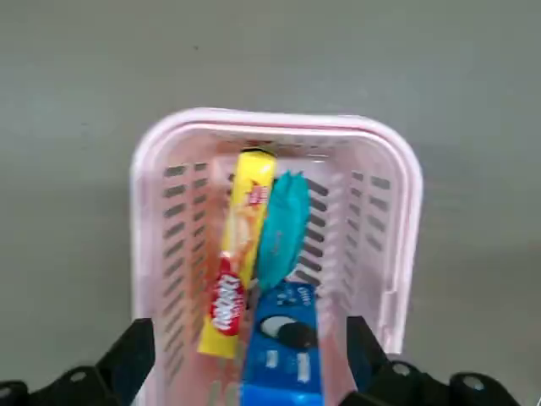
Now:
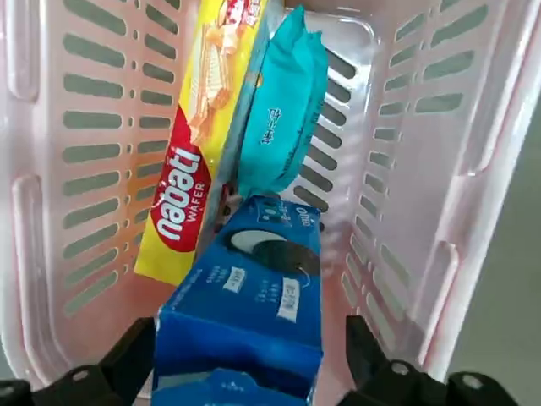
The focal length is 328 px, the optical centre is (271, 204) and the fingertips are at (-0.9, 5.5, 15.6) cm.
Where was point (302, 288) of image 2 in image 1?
[310, 359]
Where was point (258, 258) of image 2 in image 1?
[281, 340]
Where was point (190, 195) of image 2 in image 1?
[234, 302]
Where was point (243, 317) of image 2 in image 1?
[282, 383]
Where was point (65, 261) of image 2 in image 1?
[165, 355]
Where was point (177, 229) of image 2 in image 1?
[227, 323]
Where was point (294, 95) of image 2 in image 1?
[290, 224]
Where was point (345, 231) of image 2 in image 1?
[334, 299]
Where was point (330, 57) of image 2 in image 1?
[310, 183]
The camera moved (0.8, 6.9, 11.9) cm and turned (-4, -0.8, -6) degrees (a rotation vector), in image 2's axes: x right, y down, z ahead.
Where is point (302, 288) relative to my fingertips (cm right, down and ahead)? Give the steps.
Match in image 1: (310, 359)
Lens distortion: small
With the camera's turn undone = (310, 359) rotated by (4, 0.8, 6) degrees = (299, 335)
Shift in y = 335 − 288 = 47 px
Pixels from centre = 335 − 204 = 131 px
Depth = (focal length × move down − pixels from centre × move ahead) ÷ shift = (328 × 6.9 − 131 × 11.9) ÷ 47 = (2263.2 − 1558.9) ÷ 47 = 704.3 ÷ 47 = 15.0 cm
Right of the camera = (x − centre x) × depth ÷ focal length = (302 − 271) × 15.0 ÷ 328 = 1.4 cm
Down from the camera = (y − centre y) × depth ÷ focal length = (288 − 204) × 15.0 ÷ 328 = 3.8 cm
From the fingertips = (right, down, depth) − fingertips = (1.4, 3.8, 15.0) − (-0.9, 5.5, 15.6) = (2.3, -1.7, -0.6) cm
Would closing now pinch that exact spot? maybe
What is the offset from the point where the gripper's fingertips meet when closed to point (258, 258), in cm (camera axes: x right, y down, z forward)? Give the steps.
Match in image 1: (281, 340)
Lens distortion: small
With the camera's turn undone = (281, 340) rotated by (4, 0.8, 6) degrees = (273, 314)
Shift in y = 314 − 258 = 56 px
Pixels from centre = 314 − 204 = 110 px
Depth = (focal length × move down − pixels from centre × move ahead) ÷ shift = (328 × 6.9 − 110 × 11.9) ÷ 56 = (2263.2 − 1309) ÷ 56 = 954.2 ÷ 56 = 17.0 cm
Right of the camera = (x − centre x) × depth ÷ focal length = (258 − 271) × 17.0 ÷ 328 = -0.7 cm
Down from the camera = (y − centre y) × depth ÷ focal length = (258 − 204) × 17.0 ÷ 328 = 2.8 cm
From the fingertips = (right, down, depth) − fingertips = (-0.7, 2.8, 17.0) − (-0.9, 5.5, 15.6) = (0.2, -2.7, 1.4) cm
Would closing now pinch that exact spot? no
